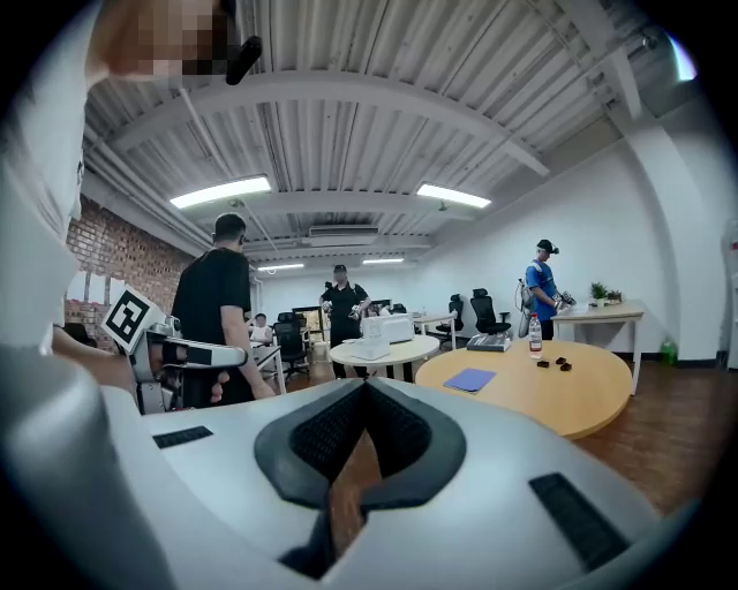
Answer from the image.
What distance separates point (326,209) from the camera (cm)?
About 249.0 centimetres.
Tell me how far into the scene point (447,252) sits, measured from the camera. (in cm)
I'd say 423.6 centimetres.
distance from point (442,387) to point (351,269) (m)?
About 5.022 metres, straight-line.
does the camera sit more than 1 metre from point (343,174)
yes
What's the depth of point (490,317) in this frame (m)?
I'd estimate 2.970 metres.
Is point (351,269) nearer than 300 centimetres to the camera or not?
no
